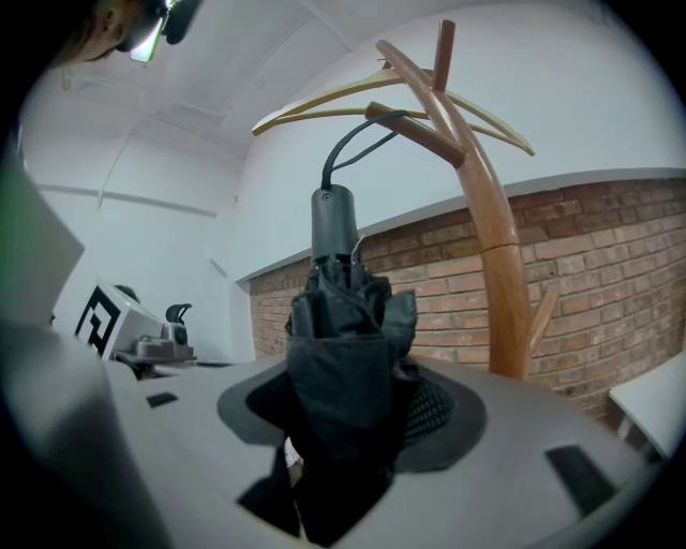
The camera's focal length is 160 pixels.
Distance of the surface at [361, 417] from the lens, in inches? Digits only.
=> 2.4
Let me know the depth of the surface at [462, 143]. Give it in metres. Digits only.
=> 0.097
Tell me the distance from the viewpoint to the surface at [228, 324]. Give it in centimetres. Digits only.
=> 129.5
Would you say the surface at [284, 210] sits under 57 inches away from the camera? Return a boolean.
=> True
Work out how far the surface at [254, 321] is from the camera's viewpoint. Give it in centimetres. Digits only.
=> 135.0
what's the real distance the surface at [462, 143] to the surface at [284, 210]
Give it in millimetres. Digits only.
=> 909
